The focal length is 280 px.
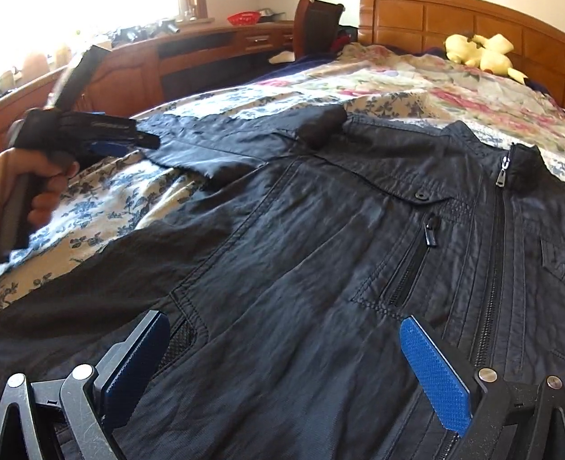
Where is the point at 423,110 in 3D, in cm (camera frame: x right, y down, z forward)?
(27.2, -23.2, 45.2)

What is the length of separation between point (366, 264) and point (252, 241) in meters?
0.079

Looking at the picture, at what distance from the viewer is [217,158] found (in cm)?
29.0

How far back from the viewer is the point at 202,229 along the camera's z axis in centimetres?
20.4

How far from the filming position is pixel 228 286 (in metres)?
0.164

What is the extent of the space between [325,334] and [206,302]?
7.0 centimetres

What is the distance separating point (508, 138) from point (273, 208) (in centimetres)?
50.4

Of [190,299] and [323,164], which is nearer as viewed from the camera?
[190,299]

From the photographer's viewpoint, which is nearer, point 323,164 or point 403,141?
point 323,164

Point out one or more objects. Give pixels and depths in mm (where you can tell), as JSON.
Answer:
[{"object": "chair", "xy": [314, 24], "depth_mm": 1008}, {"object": "yellow plush toy", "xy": [482, 51], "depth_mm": 922}, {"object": "floral bedspread", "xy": [121, 200], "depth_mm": 278}, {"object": "wooden headboard", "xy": [463, 20]}, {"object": "black zip-up jacket", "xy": [383, 259], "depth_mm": 179}]

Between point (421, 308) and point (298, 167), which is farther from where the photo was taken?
point (298, 167)

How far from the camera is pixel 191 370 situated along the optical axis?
0.382 ft

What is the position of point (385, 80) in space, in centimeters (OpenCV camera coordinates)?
(34.1, -49.8, 78.5)

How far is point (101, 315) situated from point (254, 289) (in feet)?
0.324

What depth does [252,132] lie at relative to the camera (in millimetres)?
317

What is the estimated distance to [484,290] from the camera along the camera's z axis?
14.9cm

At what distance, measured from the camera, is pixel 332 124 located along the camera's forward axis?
1.020 feet

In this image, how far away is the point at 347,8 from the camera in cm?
139.7
